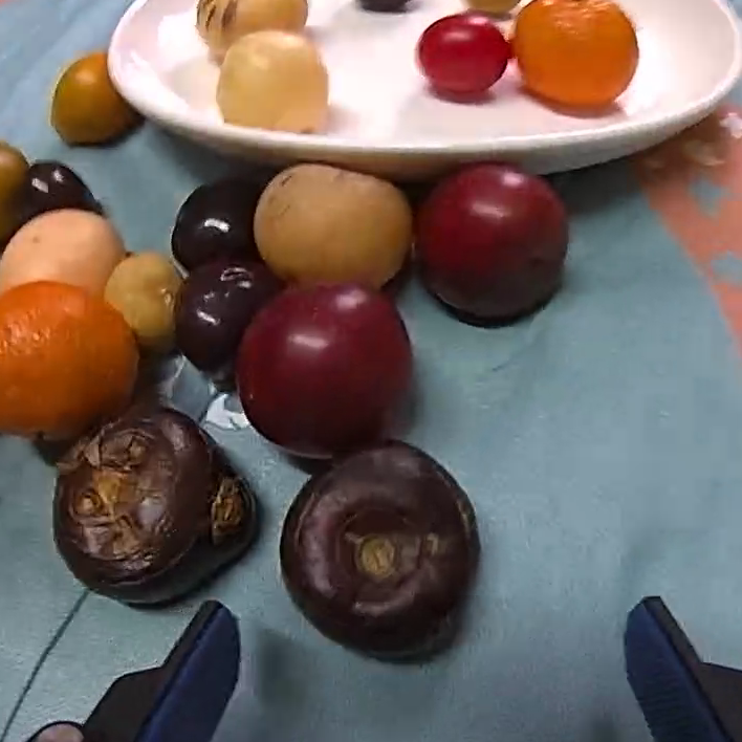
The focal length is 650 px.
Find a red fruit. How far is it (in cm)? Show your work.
Position in the image: (328, 355)
Endpoints: (237, 371), (411, 371)
Span in the image = 411 - 237 = 174 px
Real span ≈ 3.7 cm
Distance = focal length × real span / span in the image = 650 × 3.7 / 174 = 13.8 cm
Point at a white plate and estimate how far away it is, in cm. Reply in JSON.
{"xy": [387, 123], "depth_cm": 20.1}
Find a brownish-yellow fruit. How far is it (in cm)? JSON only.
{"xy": [323, 222], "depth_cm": 14.5}
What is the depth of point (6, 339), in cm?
12.3
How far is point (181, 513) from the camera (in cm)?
12.5
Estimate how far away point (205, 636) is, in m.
0.101
